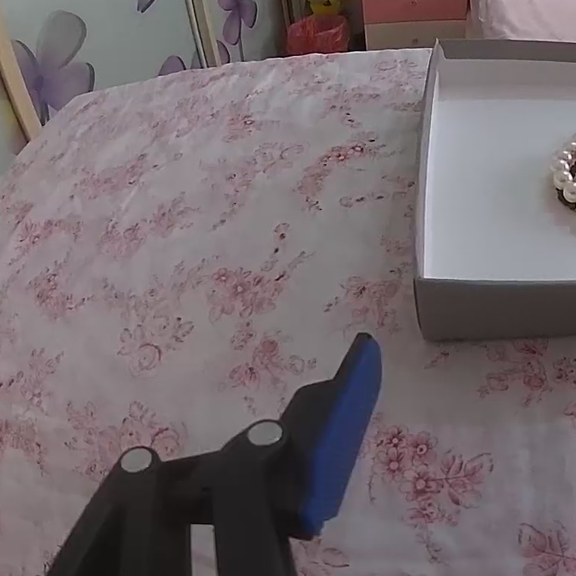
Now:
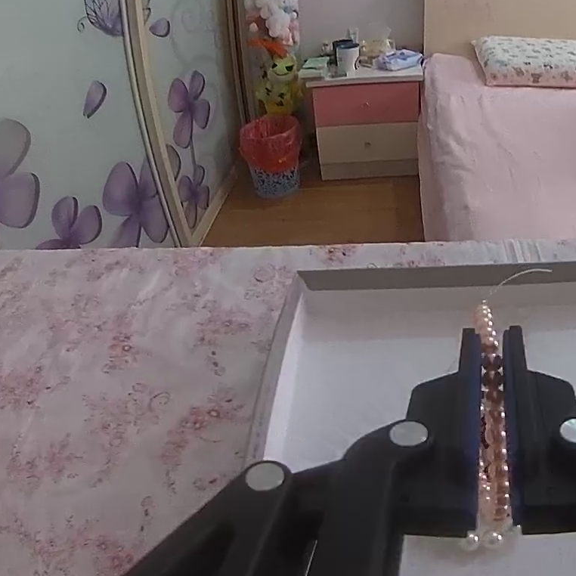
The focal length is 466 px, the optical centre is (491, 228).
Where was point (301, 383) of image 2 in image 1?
[443, 125]
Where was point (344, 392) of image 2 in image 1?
[485, 130]
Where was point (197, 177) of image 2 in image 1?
hidden
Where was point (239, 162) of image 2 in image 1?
hidden
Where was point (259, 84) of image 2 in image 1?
out of view
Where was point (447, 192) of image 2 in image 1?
hidden
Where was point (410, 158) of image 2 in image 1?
hidden
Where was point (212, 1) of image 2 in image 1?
out of view
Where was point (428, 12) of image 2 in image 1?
out of view
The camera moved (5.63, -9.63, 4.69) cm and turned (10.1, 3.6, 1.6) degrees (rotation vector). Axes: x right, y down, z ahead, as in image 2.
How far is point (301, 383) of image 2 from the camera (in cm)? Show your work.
In image 1: (443, 125)
Lens distortion: too large to triangulate
Depth by eye ≈ 22.7 cm
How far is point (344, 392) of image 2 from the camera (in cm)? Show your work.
In image 1: (485, 130)
Lens distortion: too large to triangulate
Depth by eye ≈ 22.7 cm
